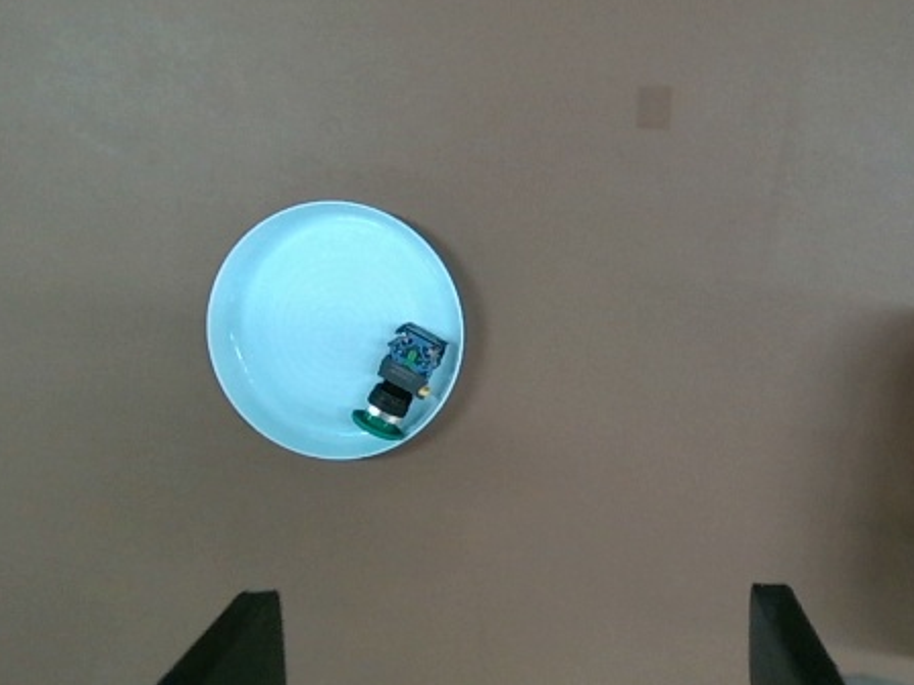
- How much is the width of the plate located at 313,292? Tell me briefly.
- From the image, the width of the plate located at 313,292 is estimated at 183 mm.
